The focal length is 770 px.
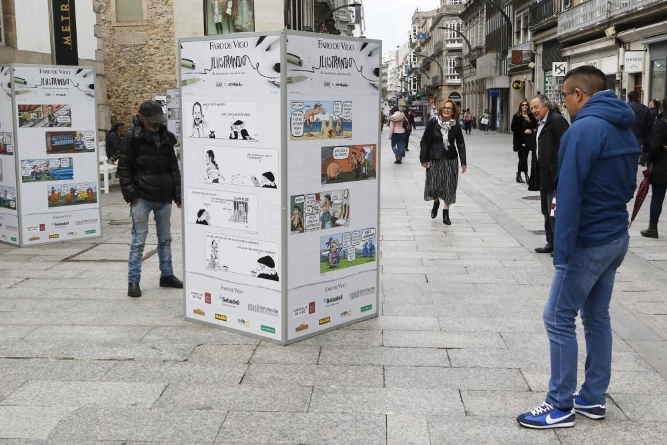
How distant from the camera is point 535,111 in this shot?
28.5 ft

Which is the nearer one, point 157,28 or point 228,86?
point 228,86

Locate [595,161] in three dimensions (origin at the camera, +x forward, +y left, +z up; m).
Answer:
(3.83, -1.31, 0.30)

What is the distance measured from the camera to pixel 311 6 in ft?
142

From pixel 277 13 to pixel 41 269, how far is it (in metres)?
25.2

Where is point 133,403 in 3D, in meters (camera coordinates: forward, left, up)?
(4.37, 1.14, -1.03)

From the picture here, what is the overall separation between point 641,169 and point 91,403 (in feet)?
59.5

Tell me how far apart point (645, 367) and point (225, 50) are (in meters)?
3.57

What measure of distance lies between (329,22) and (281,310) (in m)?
45.2

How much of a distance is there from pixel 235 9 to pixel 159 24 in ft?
10.6

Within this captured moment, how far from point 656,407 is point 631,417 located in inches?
9.0

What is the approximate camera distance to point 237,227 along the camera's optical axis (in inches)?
220

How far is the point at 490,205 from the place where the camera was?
522 inches

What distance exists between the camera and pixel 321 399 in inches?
175

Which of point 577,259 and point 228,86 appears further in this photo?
point 228,86

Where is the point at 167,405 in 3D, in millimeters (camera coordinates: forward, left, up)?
(4348, 940, -1037)

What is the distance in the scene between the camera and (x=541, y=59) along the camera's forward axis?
40469 millimetres

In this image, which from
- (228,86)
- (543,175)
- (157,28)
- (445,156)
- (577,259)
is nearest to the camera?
(577,259)

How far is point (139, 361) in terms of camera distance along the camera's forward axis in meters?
5.13

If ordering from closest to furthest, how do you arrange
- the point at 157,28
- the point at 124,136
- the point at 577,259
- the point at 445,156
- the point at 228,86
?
the point at 577,259 < the point at 228,86 < the point at 124,136 < the point at 445,156 < the point at 157,28

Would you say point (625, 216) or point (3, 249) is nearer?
point (625, 216)

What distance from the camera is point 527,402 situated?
439 cm

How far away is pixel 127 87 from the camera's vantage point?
103ft
